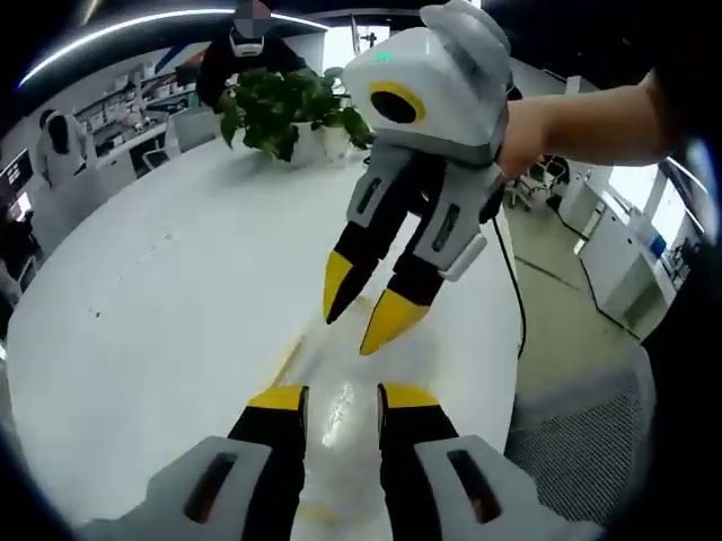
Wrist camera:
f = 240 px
What's the as-the-crow-flies distance from the green potted plant located at 282,107 to the smooth round white table located at 158,327 (centimeters)? Roughly is fine. Tell me briefly. Answer: About 48 cm apart.
distance from camera to the green potted plant located at 282,107 (centimeters)? Roughly is fine. Tell me briefly. Answer: Somewhere near 41 cm.
What depth does the camera see the spot at 253,286 at (centimeters)? Roughly is fine. Tell me briefly. Answer: Approximately 30 cm.
camera to the spot at 388,367 distance pls
Measure in centimeters. Roughly is fine. Tell me briefly. Answer: It's 24 cm away.
20 cm — is the spot at 373,167 closer than that to the camera? Answer: Yes
Tell me the distance from the viewpoint to the spot at 468,187. Measure in centimeters. Roughly is fine. Tell me briefly. Answer: Roughly 11 cm from the viewpoint.
I'm wondering how far the spot at 253,286 is from the spot at 388,367. Measure in centimeters. Roughly is fine. Tell me briefly. Answer: Best guess: 20 cm.
